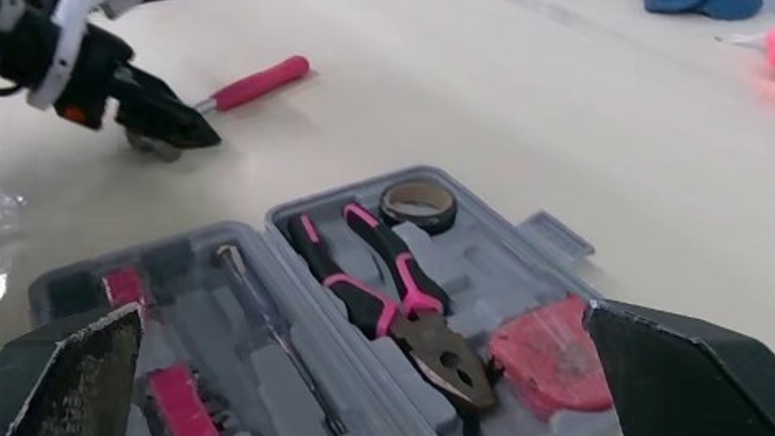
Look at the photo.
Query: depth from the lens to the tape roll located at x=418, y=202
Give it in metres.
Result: 0.374 metres
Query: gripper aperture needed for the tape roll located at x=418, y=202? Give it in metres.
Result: 0.042 metres
